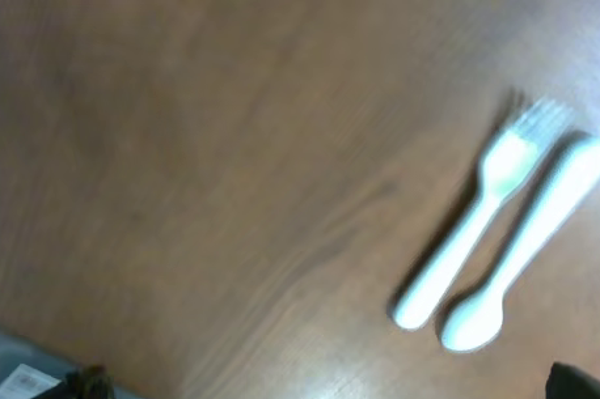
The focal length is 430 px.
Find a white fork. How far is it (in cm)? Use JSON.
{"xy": [516, 151], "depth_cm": 22.5}
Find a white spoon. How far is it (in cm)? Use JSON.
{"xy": [476, 318], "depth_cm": 27.5}
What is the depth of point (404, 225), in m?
0.256
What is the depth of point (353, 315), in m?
0.290
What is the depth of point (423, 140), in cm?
23.1
